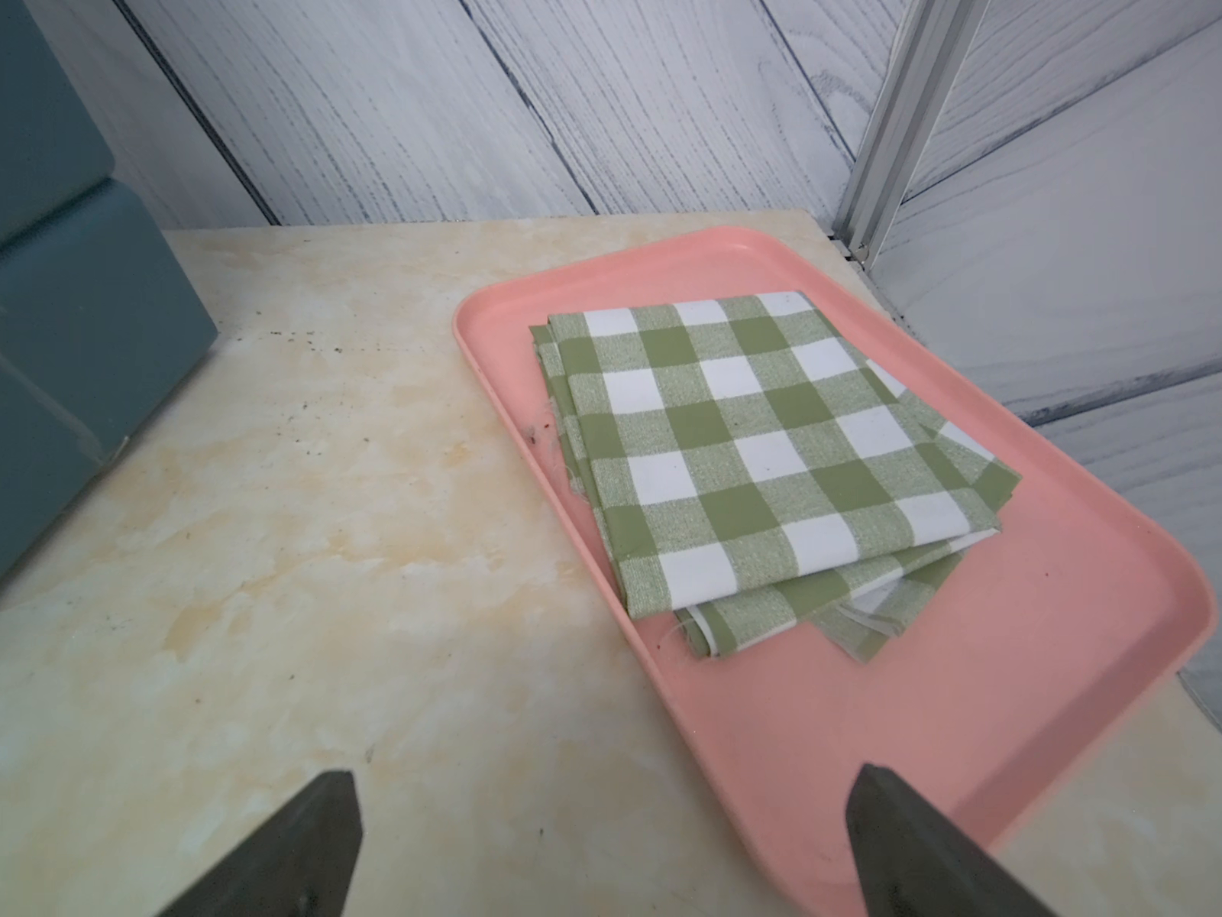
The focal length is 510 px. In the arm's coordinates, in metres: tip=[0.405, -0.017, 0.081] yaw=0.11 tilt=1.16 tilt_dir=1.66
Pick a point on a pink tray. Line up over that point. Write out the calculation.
Pink tray: at (1074, 609)
Where the gripper would land: (599, 839)
Gap right in the picture ≈ 0.172 m
Gap up in the picture ≈ 0.067 m
Picture right, in the arm's axes = (cos(yaw), sin(yaw)) = (cos(0.11), sin(0.11)) = (0.994, 0.110)
Picture up, in the arm's axes = (-sin(yaw), cos(yaw)) = (-0.110, 0.994)
Move = gap right × picture right + gap up × picture up = 0.172 × (0.994, 0.110) + 0.067 × (-0.110, 0.994) = (0.164, 0.086) m
New position = tip + move = (0.405, -0.017) + (0.164, 0.086) = (0.569, 0.069) m
Distance to move = √(0.164² + 0.086²) = 0.185 m
Lined up to begin with (within 0.02 m)? 0.185 ≥ 0.02, so no
